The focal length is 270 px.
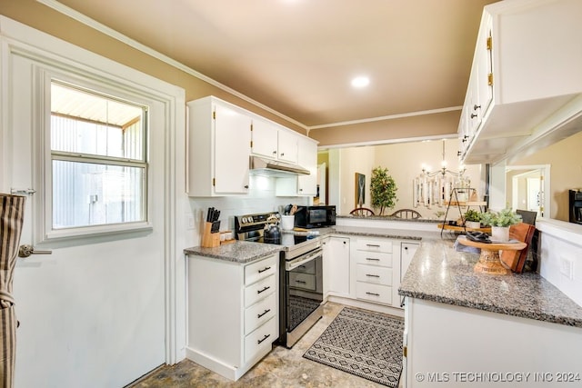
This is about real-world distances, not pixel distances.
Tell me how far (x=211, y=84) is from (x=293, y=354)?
2.51 meters

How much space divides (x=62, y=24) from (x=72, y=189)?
949mm

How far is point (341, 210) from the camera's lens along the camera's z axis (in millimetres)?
4508

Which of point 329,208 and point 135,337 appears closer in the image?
point 135,337

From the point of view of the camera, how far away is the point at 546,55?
1050 mm

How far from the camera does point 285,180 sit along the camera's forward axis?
11.4ft

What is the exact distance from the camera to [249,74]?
7.82 feet

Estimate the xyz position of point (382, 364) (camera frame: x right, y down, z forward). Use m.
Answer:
(0.72, 1.35, 2.12)

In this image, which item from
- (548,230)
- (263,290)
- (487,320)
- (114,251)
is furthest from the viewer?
(263,290)

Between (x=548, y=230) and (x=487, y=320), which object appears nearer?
(x=487, y=320)

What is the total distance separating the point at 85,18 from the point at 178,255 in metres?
1.68

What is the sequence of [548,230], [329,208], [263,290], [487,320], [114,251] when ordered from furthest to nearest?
[329,208]
[263,290]
[114,251]
[548,230]
[487,320]

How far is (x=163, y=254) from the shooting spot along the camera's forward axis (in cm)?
210

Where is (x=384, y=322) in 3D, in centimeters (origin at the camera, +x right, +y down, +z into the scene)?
(99, 136, 285)

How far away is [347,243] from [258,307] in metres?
1.54

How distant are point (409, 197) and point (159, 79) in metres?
6.04

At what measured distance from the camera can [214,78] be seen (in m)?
2.47

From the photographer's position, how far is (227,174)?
227 centimetres

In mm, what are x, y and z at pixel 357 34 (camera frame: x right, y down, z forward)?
(441, -1055, 1771)

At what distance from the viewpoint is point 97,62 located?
1.68 meters

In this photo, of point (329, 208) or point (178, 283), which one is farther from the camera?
point (329, 208)

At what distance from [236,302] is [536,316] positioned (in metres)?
1.65

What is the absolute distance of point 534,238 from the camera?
1.60 m
